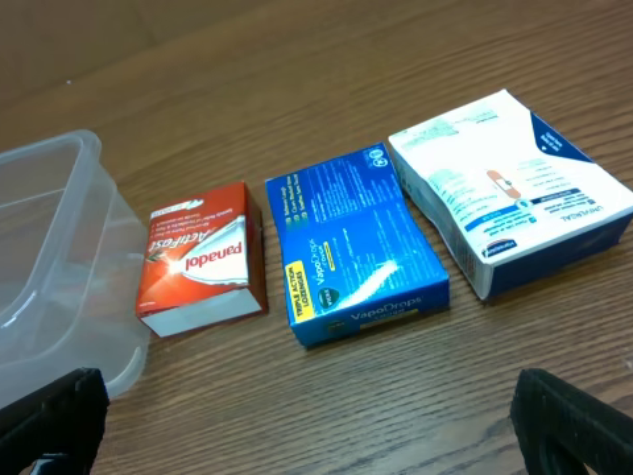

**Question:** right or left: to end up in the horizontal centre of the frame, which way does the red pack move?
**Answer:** Right.

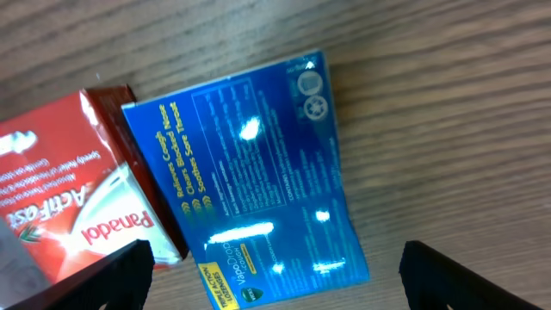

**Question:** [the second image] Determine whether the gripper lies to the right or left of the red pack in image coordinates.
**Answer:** Right.

